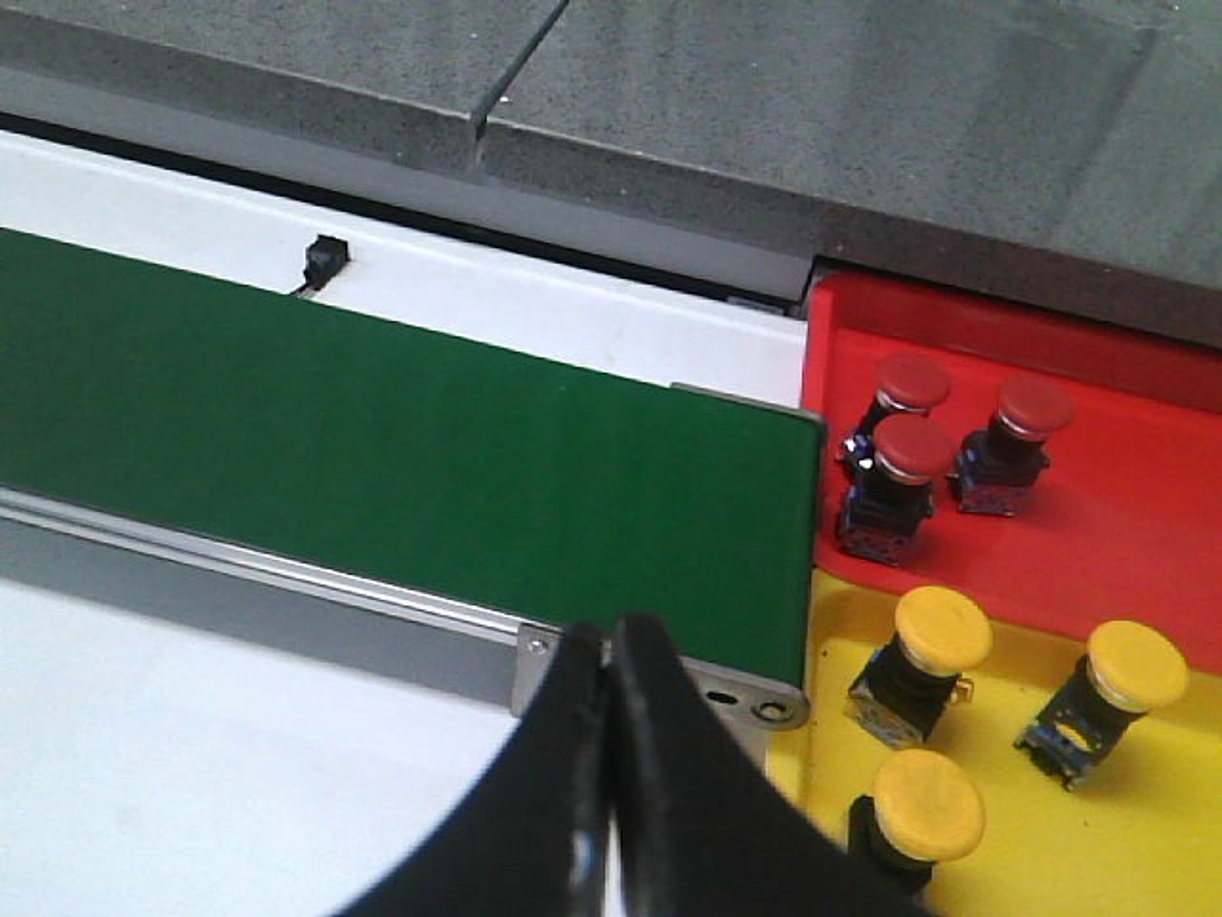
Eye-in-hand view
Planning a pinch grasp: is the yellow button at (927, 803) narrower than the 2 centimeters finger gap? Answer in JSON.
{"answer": false}

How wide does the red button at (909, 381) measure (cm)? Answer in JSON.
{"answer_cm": 3.7}

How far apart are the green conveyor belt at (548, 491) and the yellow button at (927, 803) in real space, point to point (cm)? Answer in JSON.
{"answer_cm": 18.7}

